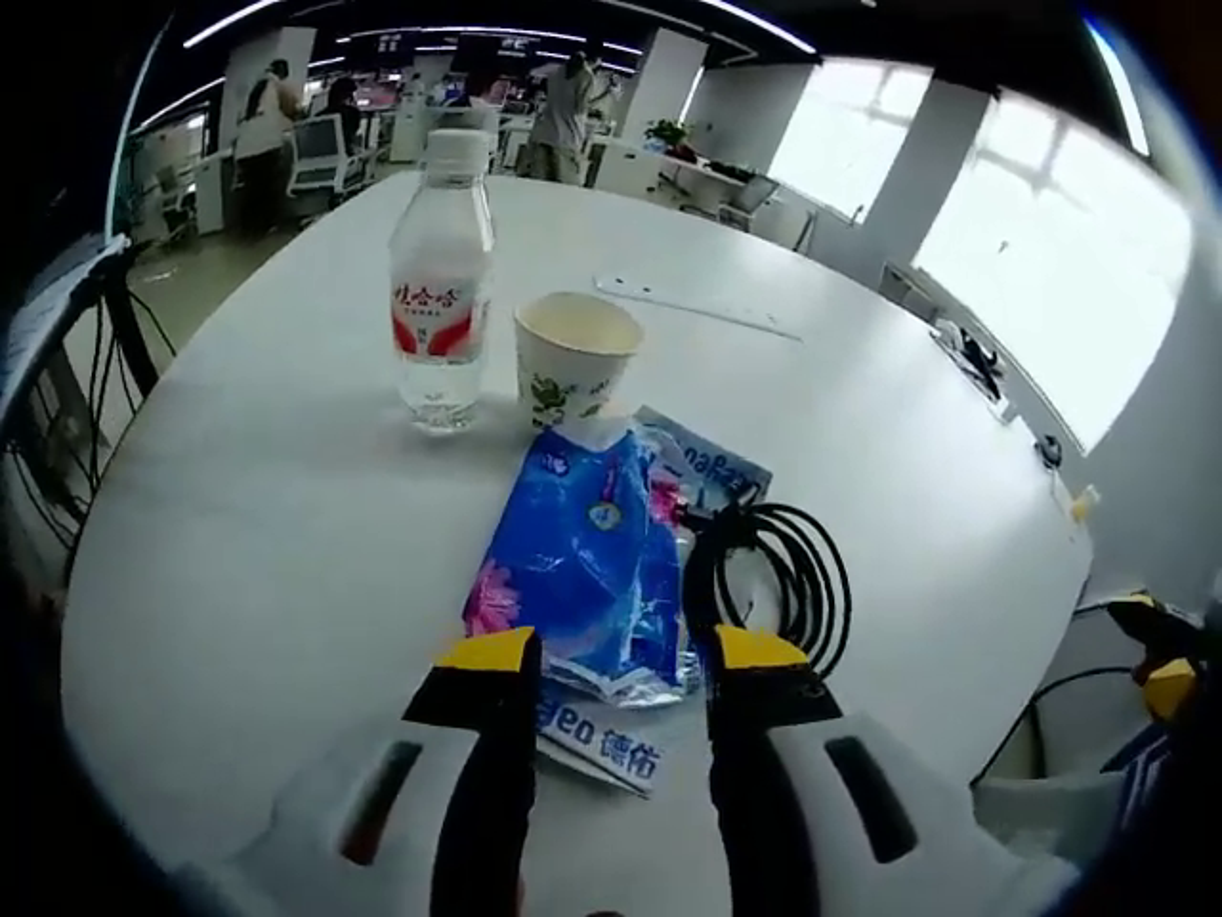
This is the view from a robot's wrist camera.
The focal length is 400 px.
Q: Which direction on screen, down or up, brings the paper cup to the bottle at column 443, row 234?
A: up
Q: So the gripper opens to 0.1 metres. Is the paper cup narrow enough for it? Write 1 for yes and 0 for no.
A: 1
